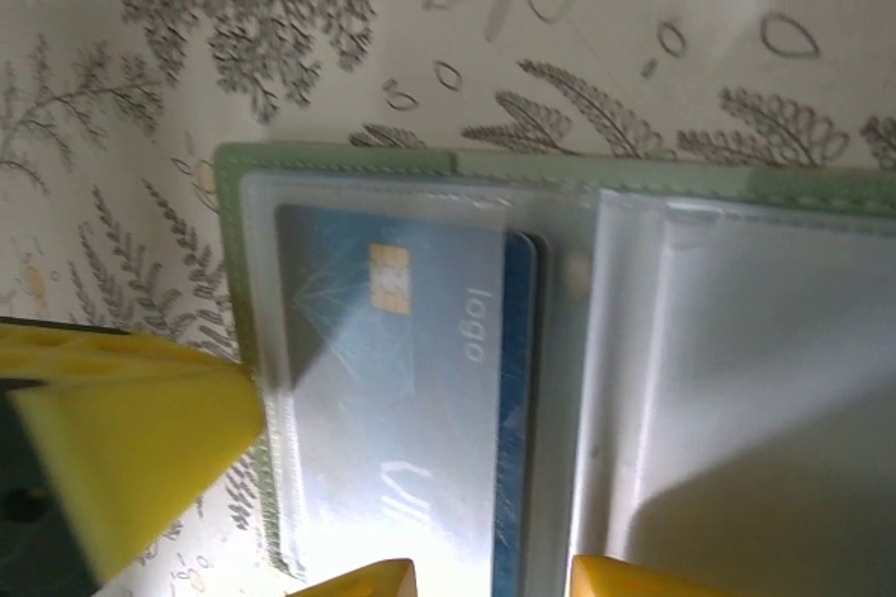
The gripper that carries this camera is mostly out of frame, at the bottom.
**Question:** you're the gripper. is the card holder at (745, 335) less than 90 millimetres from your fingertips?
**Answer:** Yes

